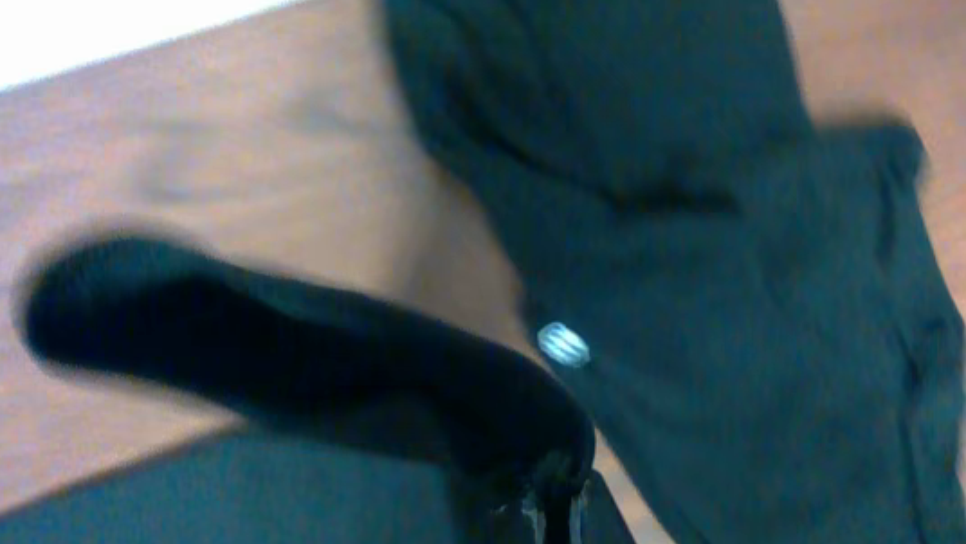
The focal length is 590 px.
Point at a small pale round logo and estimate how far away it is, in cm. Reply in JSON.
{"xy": [563, 344], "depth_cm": 29.5}
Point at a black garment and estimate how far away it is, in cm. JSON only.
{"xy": [712, 233], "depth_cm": 29.1}
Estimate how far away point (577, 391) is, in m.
0.298
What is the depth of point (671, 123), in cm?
31.2
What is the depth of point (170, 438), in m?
0.292
